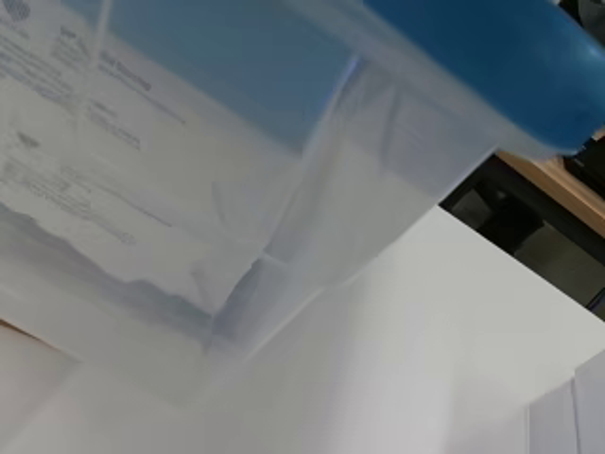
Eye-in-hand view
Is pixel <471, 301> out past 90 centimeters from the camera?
no
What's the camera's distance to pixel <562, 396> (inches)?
Roughly 16.4 inches.
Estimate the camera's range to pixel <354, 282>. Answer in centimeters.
Roughly 42.6 centimeters.
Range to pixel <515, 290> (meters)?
0.538 meters, roughly.
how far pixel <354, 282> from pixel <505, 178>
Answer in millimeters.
I'd say 706 millimeters.
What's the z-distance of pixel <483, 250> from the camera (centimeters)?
Maybe 55.4 centimeters.
